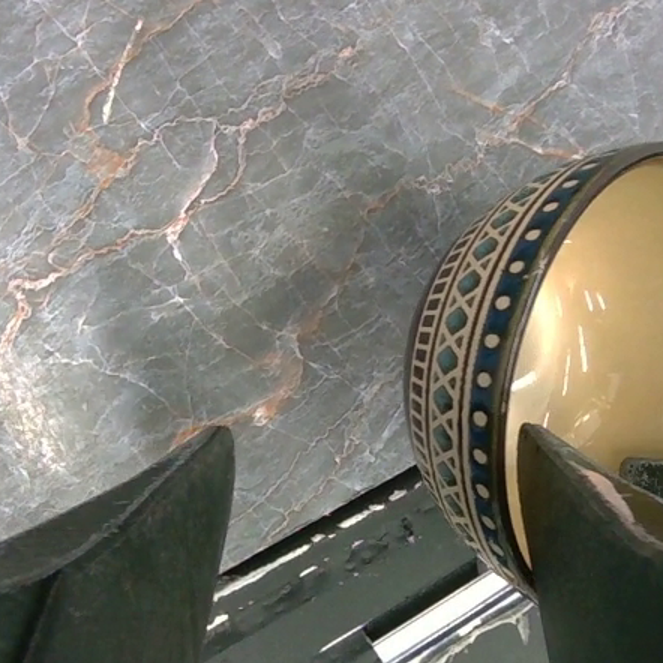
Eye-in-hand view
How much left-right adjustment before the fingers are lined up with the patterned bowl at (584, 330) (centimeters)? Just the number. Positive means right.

+6.1

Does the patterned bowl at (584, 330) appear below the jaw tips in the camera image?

no

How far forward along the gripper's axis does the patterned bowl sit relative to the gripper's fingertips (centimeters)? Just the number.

4.5

